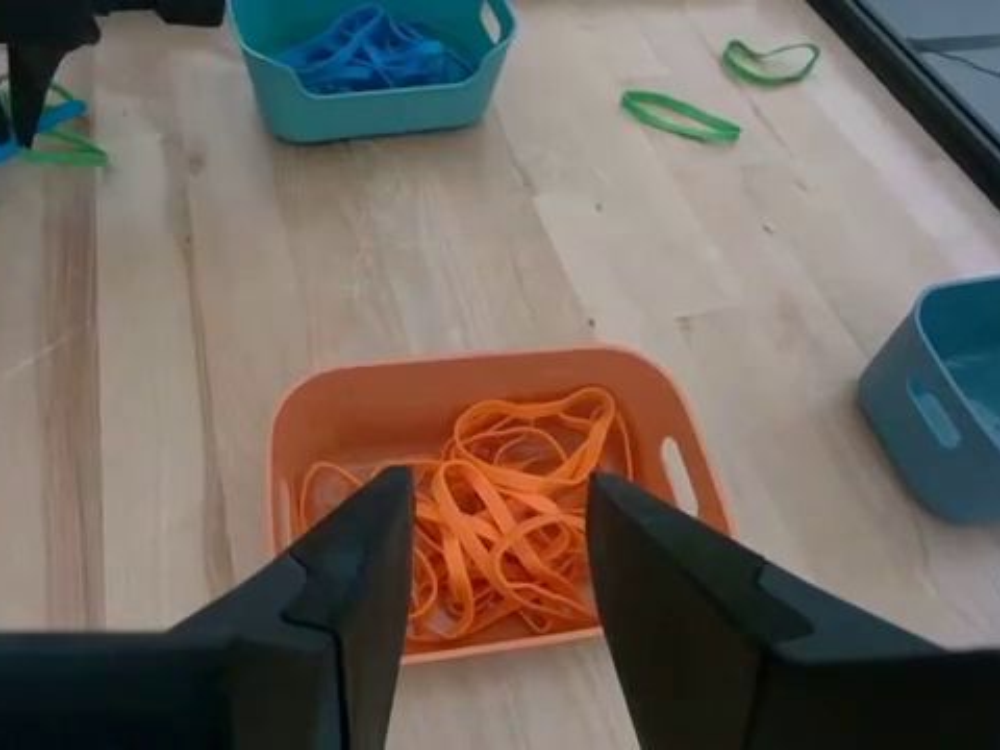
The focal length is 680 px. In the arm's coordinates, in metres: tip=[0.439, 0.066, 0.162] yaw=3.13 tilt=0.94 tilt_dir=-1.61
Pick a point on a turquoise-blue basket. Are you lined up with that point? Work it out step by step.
Turquoise-blue basket: at (978, 430)
Spot straight below the gripper: (455, 676)
Gap right in the image ~ 0.207 m
Gap up in the image ~ 0.083 m
Image right, in the arm's axes = (cos(yaw), sin(yaw)) = (cos(3.13), sin(3.13)) = (-1.000, 0.012)
Image up, in the arm's axes = (-sin(yaw), cos(yaw)) = (-0.012, -1.000)
Move = gap right * image right + gap up * image up = 0.207 * (-1.000, 0.012) + 0.083 * (-0.012, -1.000) = (-0.208, -0.081) m
New position = tip + move = (0.439, 0.066) + (-0.208, -0.081) = (0.231, -0.015) m
Length of the move = sqrt((-0.208)**2 + (-0.081)**2) = 0.223 m
Lined up (within 0.02 m)? 0.223 >= 0.02, so no
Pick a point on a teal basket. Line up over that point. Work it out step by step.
Teal basket: at (307, 117)
Spot straight below the gripper: (455, 676)
Gap right in the image ~ -0.079 m
Gap up in the image ~ 0.277 m
Image right, in the arm's axes = (cos(yaw), sin(yaw)) = (cos(3.13), sin(3.13)) = (-1.000, 0.012)
Image up, in the arm's axes = (-sin(yaw), cos(yaw)) = (-0.012, -1.000)
Move = gap right * image right + gap up * image up = -0.079 * (-1.000, 0.012) + 0.277 * (-0.012, -1.000) = (0.076, -0.278) m
New position = tip + move = (0.439, 0.066) + (0.076, -0.278) = (0.515, -0.212) m
Length of the move = sqrt(0.076**2 + (-0.278)**2) = 0.288 m
Lined up to begin with (within 0.02 m)? 0.288 >= 0.02, so no
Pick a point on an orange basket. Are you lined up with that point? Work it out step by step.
Orange basket: at (367, 415)
Spot straight below the gripper: (455, 676)
Gap right in the image ~ -0.035 m
Gap up in the image ~ 0.089 m
Image right, in the arm's axes = (cos(yaw), sin(yaw)) = (cos(3.13), sin(3.13)) = (-1.000, 0.012)
Image up, in the arm's axes = (-sin(yaw), cos(yaw)) = (-0.012, -1.000)
Move = gap right * image right + gap up * image up = -0.035 * (-1.000, 0.012) + 0.089 * (-0.012, -1.000) = (0.034, -0.089) m
New position = tip + move = (0.439, 0.066) + (0.034, -0.089) = (0.473, -0.023) m
Length of the move = sqrt(0.034**2 + (-0.089)**2) = 0.095 m
Lined up (within 0.02 m)? 0.095 >= 0.02, so no
